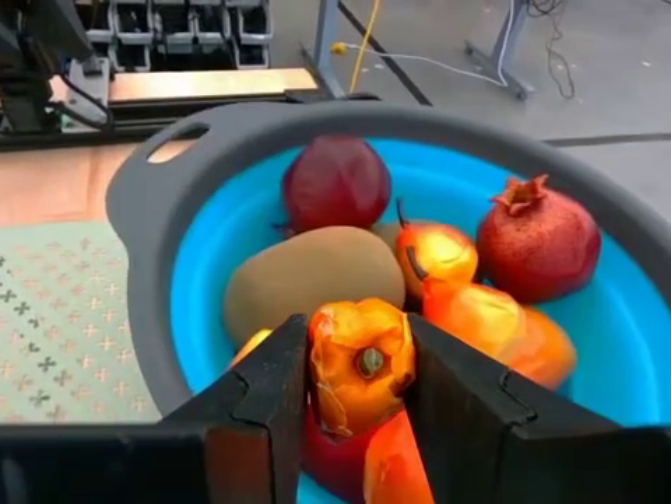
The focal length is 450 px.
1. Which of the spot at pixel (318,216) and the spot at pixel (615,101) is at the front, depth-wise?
spot at pixel (318,216)
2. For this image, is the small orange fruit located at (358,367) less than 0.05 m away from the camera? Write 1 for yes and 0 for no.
0
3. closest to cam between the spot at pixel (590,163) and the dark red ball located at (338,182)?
dark red ball located at (338,182)
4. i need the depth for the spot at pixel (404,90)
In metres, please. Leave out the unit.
2.42
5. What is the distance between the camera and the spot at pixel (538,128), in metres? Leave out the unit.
2.35
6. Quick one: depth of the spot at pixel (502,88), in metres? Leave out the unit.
2.59
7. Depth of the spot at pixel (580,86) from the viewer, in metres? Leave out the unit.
2.78
